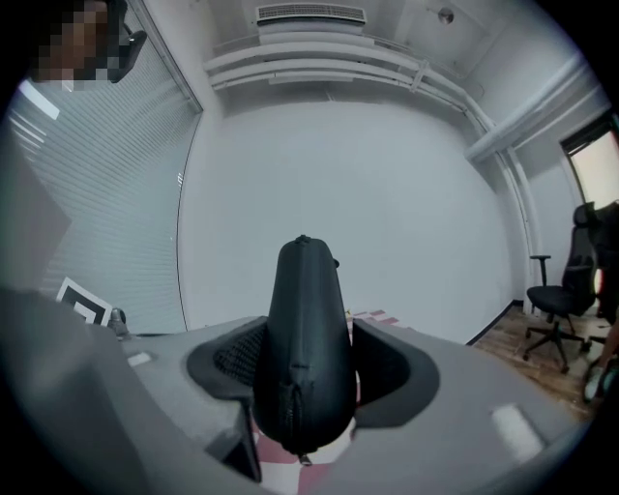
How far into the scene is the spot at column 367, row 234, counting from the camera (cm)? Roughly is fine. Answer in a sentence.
The z-distance from the camera to the spot at column 367, row 234 is 90 cm.
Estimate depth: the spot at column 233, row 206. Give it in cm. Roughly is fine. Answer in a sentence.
The range from the camera to the spot at column 233, row 206 is 89 cm.
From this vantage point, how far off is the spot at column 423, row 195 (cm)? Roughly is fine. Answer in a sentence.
The camera sees the spot at column 423, row 195 at a depth of 97 cm.
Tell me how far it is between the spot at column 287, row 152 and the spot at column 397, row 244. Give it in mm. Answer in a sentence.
The distance from the spot at column 287, row 152 to the spot at column 397, row 244 is 1021 mm.
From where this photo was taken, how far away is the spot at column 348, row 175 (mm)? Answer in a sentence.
The distance between the lens and the spot at column 348, row 175 is 954 mm.
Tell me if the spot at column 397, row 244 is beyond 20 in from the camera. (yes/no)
yes
